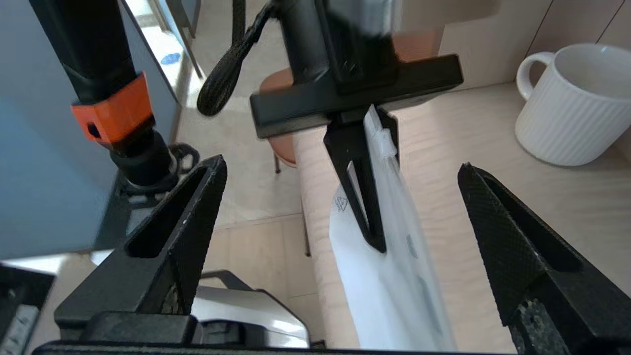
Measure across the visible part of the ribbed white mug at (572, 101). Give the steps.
Actual span ~ 12.7 cm
Edges: (572, 45), (572, 166)
Span in pixels = 166 - 45 = 121 px
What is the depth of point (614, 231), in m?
0.304
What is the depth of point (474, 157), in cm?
37.1
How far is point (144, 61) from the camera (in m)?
1.376
